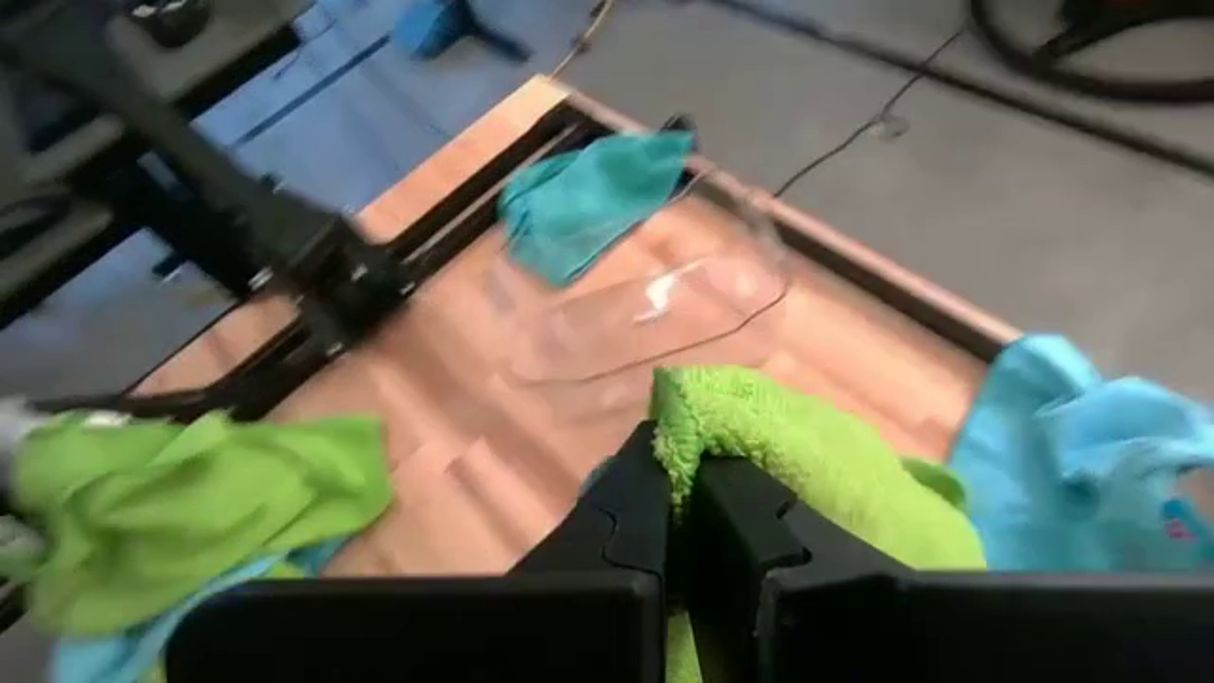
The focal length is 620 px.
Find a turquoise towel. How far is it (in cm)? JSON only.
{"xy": [579, 198], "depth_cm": 73.6}
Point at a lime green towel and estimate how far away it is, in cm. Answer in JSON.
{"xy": [727, 414], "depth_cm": 9.6}
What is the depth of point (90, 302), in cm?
229.3
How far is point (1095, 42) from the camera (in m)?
1.819
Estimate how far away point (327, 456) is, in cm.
60.0
